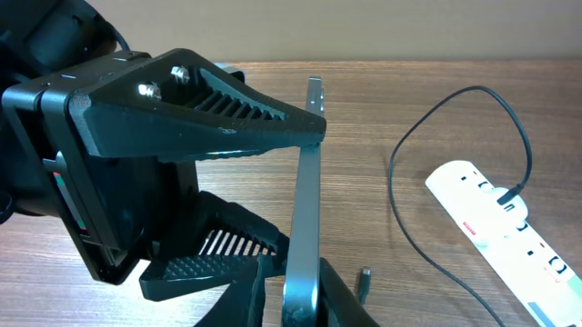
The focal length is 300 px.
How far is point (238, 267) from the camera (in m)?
0.146
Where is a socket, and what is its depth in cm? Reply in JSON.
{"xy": [500, 222], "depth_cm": 32.3}
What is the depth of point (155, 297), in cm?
14.4
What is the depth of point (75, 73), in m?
0.113
